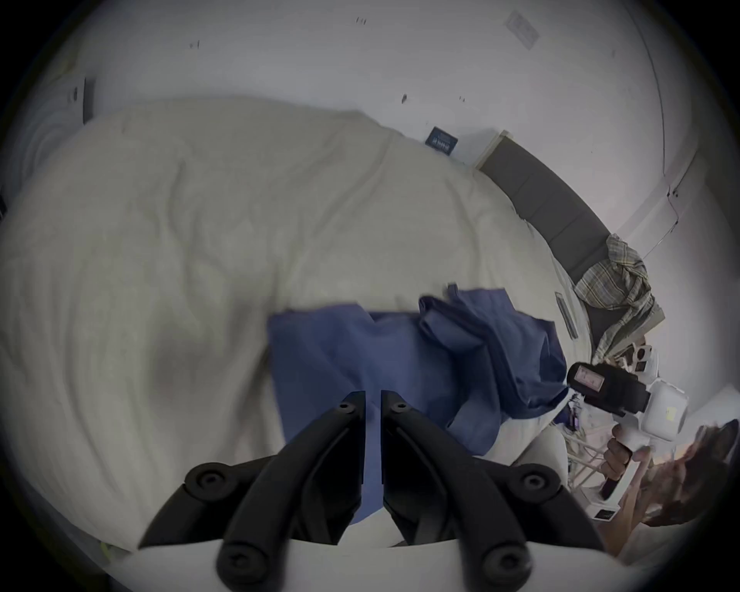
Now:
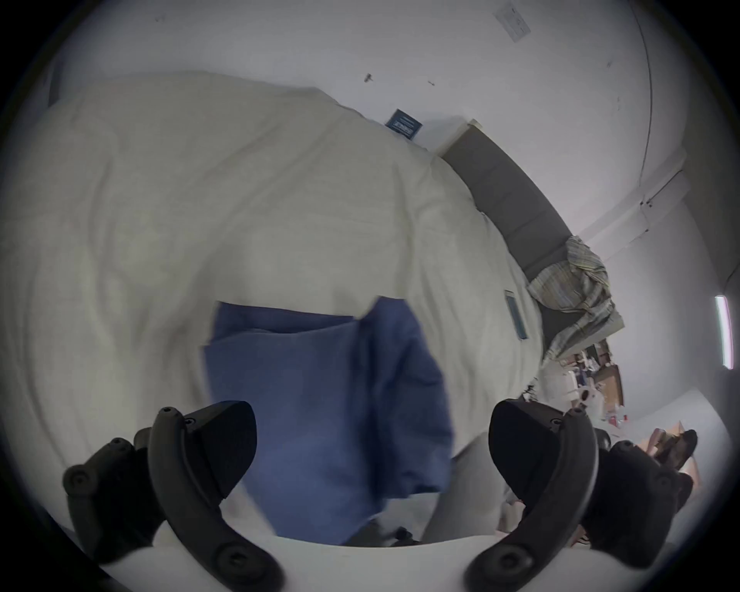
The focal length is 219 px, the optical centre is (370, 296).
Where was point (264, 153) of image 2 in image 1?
[337, 165]
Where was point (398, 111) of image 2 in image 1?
[435, 128]
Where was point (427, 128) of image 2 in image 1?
[463, 142]
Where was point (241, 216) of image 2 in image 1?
[334, 217]
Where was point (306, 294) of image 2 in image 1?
[404, 287]
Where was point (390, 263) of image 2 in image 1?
[463, 264]
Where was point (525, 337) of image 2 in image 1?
[576, 336]
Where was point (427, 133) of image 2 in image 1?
[463, 148]
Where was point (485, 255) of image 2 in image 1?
[534, 259]
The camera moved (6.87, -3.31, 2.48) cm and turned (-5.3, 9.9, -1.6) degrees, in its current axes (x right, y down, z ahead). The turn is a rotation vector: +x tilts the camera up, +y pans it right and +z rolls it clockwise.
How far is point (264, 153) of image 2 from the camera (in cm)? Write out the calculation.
Match in image 1: (337, 165)
Lens distortion: too large to triangulate
Depth by eye: about 29.9 cm
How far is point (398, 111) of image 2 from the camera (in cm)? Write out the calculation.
Match in image 1: (435, 128)
Lens distortion: too large to triangulate
Depth by eye: about 83.0 cm
